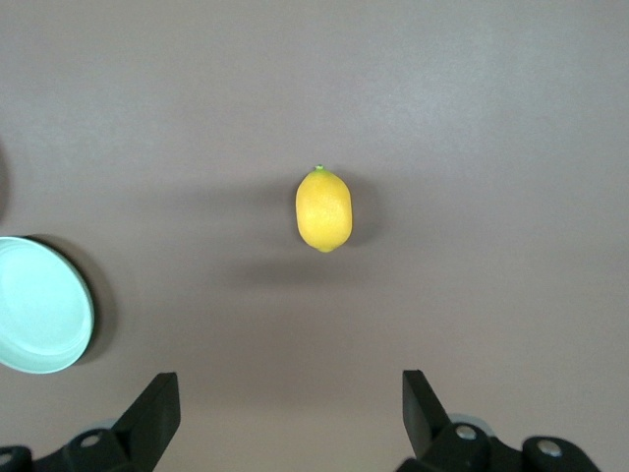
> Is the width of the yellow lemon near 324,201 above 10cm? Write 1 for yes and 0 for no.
0
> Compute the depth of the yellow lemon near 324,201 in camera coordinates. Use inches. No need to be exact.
The estimated depth of the yellow lemon near 324,201 from the camera is 15in.
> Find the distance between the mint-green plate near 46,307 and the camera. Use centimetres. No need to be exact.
In camera coordinates, the mint-green plate near 46,307 has a depth of 52cm.
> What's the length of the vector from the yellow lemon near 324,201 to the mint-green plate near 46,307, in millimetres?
The actual distance between the yellow lemon near 324,201 and the mint-green plate near 46,307 is close to 424mm.
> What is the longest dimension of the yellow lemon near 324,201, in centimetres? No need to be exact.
Measured end to end, the yellow lemon near 324,201 is approximately 9cm.
